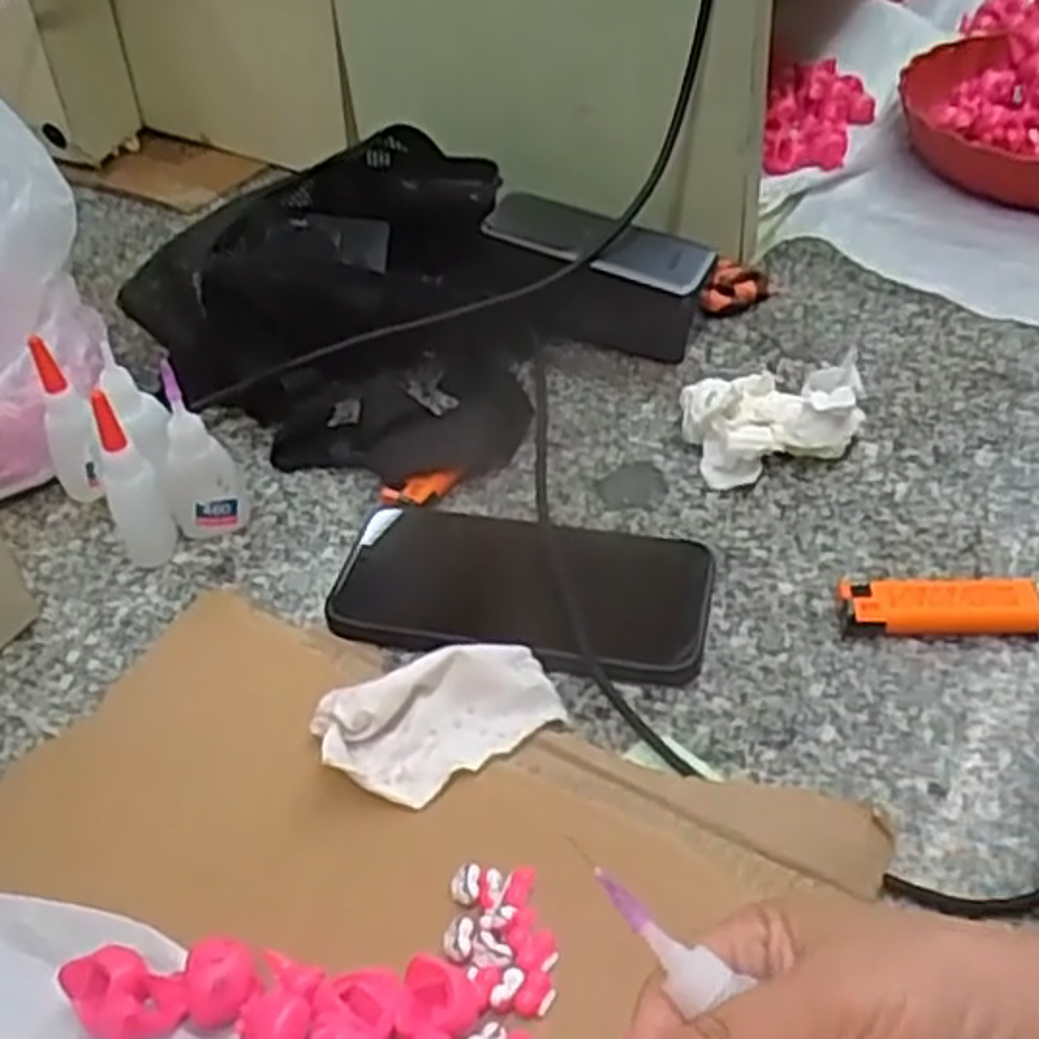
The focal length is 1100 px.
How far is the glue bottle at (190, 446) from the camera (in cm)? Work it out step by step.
Opposite edges: (165, 360), (209, 537)
Real size across the view ~ 8.7 cm
Apparent size = sqrt((209 - 165)**2 + (537 - 360)**2) = 182 px
Distance = focal length * real size / apparent size = 1100 * 8.7 / 182 = 52.6 cm
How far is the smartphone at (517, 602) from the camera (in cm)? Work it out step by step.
Opposite edges: (341, 570), (709, 619)
Real size across the view ~ 16.3 cm
Apparent size = sqrt((709 - 341)**2 + (619 - 570)**2) = 371 px
Distance = focal length * real size / apparent size = 1100 * 16.3 / 371 = 48.3 cm
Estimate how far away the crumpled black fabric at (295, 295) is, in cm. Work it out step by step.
Opposite edges: (118, 295), (528, 425)
Real size across the view ~ 24.5 cm
Apparent size = sqrt((528 - 118)**2 + (425 - 295)**2) = 430 px
Distance = focal length * real size / apparent size = 1100 * 24.5 / 430 = 62.7 cm
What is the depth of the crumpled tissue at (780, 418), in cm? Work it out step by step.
Opposite edges: (680, 429), (863, 393)
Real size across the view ~ 9.4 cm
Apparent size = sqrt((863 - 680)**2 + (429 - 393)**2) = 187 px
Distance = focal length * real size / apparent size = 1100 * 9.4 / 187 = 55.3 cm
